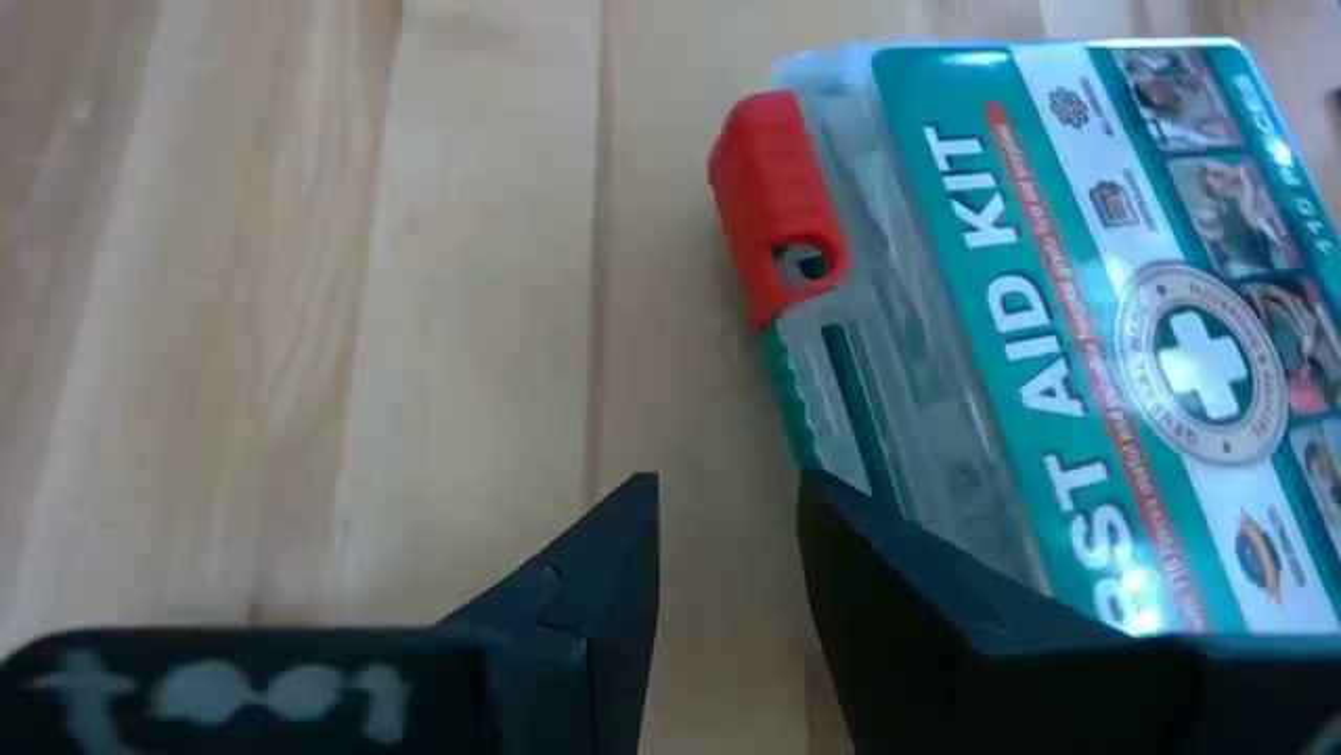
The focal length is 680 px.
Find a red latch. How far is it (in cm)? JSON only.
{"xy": [774, 189], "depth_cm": 11.6}
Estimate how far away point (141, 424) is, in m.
0.12
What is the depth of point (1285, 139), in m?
0.14
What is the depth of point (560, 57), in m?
0.16
